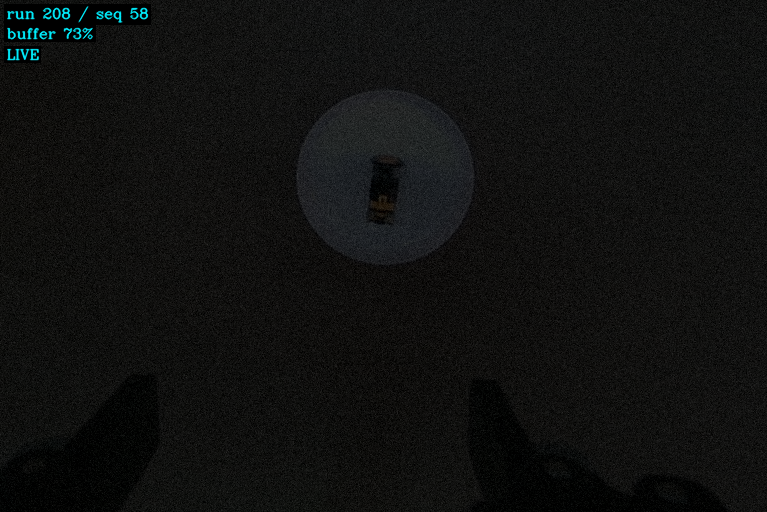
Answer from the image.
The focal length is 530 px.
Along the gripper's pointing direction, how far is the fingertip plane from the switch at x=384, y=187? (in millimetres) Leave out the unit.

378

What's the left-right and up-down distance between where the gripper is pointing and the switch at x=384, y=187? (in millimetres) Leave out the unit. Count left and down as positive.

[-46, -27]

